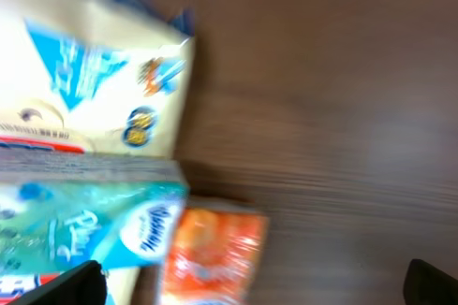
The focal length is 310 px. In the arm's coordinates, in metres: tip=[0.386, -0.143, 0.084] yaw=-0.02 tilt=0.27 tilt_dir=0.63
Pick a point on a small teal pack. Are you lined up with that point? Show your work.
Small teal pack: at (77, 209)
Spot straight below the gripper: (220, 182)
Offset right in the image ≈ -0.061 m
Offset up in the image ≈ 0.010 m, after correcting for the viewing angle (in raw pixels, the point is below the landing spot)
Image right, in the arm's axes = (cos(yaw), sin(yaw)) = (cos(-0.02), sin(-0.02)) = (1.000, -0.020)
Image up, in the arm's axes = (-sin(yaw), cos(yaw)) = (0.020, 1.000)
Move = offset right * image right + offset up * image up = -0.061 * (1.000, -0.020) + 0.010 * (0.020, 1.000) = (-0.061, 0.011) m
New position = tip + move = (0.386, -0.143) + (-0.061, 0.011) = (0.325, -0.132) m
Length of the move = sqrt((-0.061)^2 + 0.011^2) = 0.062 m
Lined up (within 0.02 m)? 0.062 >= 0.02, so no
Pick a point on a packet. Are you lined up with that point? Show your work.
Packet: at (79, 65)
Spot straight below the gripper: (220, 182)
Offset right in the image ≈ -0.055 m
Offset up in the image ≈ 0.063 m
Image right, in the arm's axes = (cos(yaw), sin(yaw)) = (cos(-0.02), sin(-0.02)) = (1.000, -0.020)
Image up, in the arm's axes = (-sin(yaw), cos(yaw)) = (0.020, 1.000)
Move = offset right * image right + offset up * image up = -0.055 * (1.000, -0.020) + 0.063 * (0.020, 1.000) = (-0.054, 0.064) m
New position = tip + move = (0.386, -0.143) + (-0.054, 0.064) = (0.332, -0.079) m
Length of the move = sqrt((-0.054)^2 + 0.064^2) = 0.084 m
Lined up (within 0.02 m)? 0.084 >= 0.02, so no
